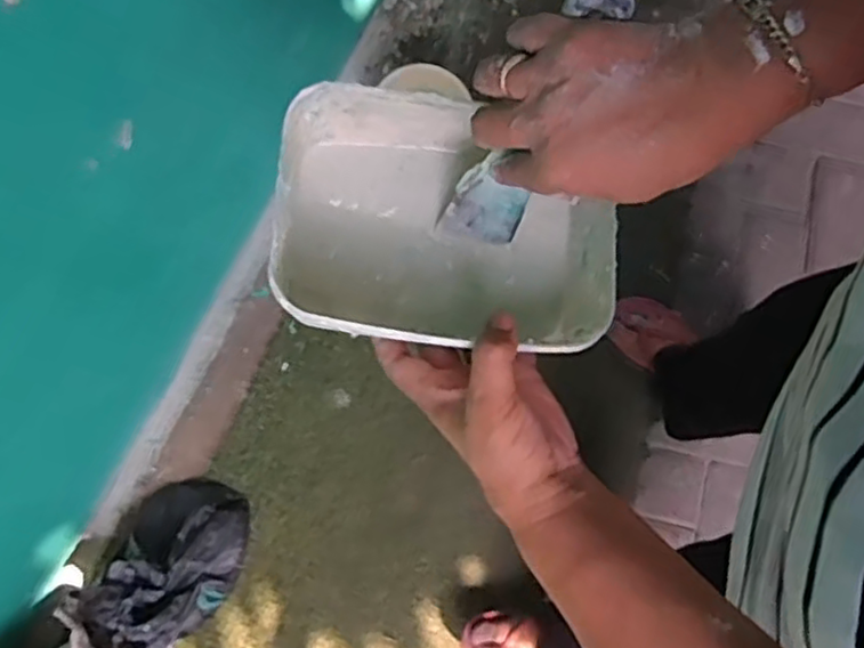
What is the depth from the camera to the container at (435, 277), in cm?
45.8
